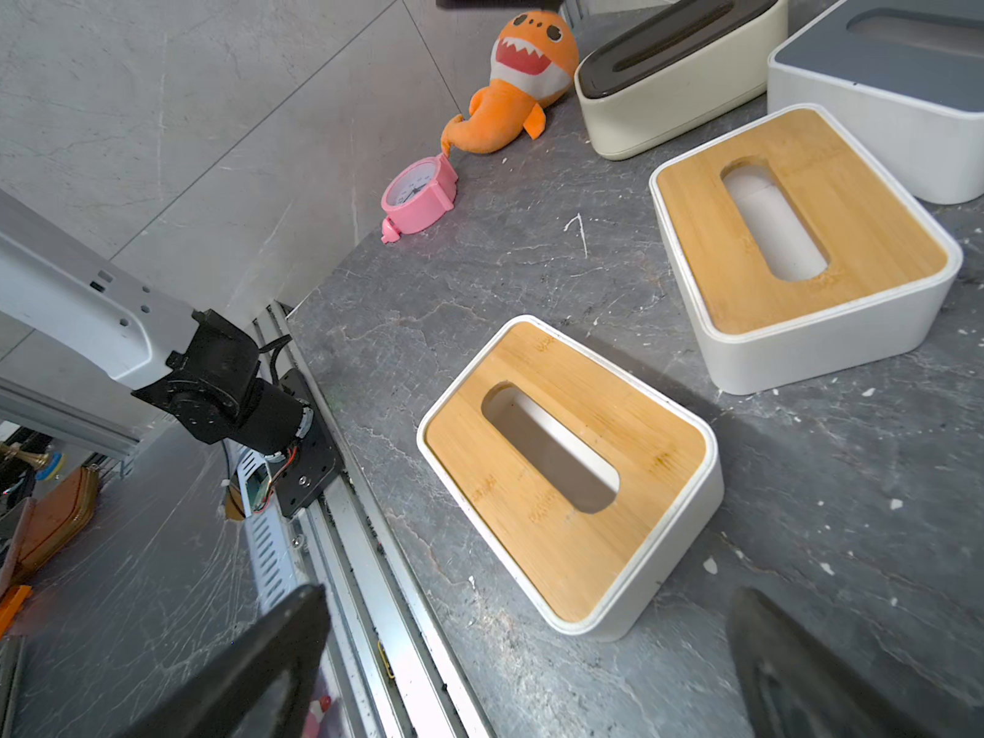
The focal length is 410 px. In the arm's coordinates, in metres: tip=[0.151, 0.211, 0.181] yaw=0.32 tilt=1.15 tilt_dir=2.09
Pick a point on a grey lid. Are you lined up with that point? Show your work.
Grey lid: at (967, 83)
Going straight down, the gripper lands at: (666, 662)
Gap right in the image ≈ 0.240 m
Gap up in the image ≈ 0.265 m
Image right, in the arm's axes = (cos(yaw), sin(yaw)) = (cos(0.32), sin(0.32)) = (0.949, 0.315)
Image up, in the arm's axes = (-sin(yaw), cos(yaw)) = (-0.315, 0.949)
Move = gap right × image right + gap up × image up = 0.240 × (0.949, 0.315) + 0.265 × (-0.315, 0.949) = (0.144, 0.327) m
Target = tip + move = (0.151, 0.211) + (0.144, 0.327) = (0.295, 0.538) m
Length of the move = √(0.144² + 0.327²) = 0.357 m
Lined up (within 0.02 m)? 0.357 ≥ 0.02, so no
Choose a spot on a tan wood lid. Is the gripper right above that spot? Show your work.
Tan wood lid: at (880, 252)
Going straight down, the gripper lands at: (666, 662)
Gap right in the image ≈ 0.157 m
Gap up in the image ≈ 0.167 m
Image right, in the arm's axes = (cos(yaw), sin(yaw)) = (cos(0.32), sin(0.32)) = (0.949, 0.315)
Image up, in the arm's axes = (-sin(yaw), cos(yaw)) = (-0.315, 0.949)
Move = gap right × image right + gap up × image up = 0.157 × (0.949, 0.315) + 0.167 × (-0.315, 0.949) = (0.096, 0.208) m
Target = tip + move = (0.151, 0.211) + (0.096, 0.208) = (0.247, 0.419) m
Length of the move = √(0.096² + 0.208²) = 0.229 m
Lined up (within 0.02 m)? 0.229 ≥ 0.02, so no
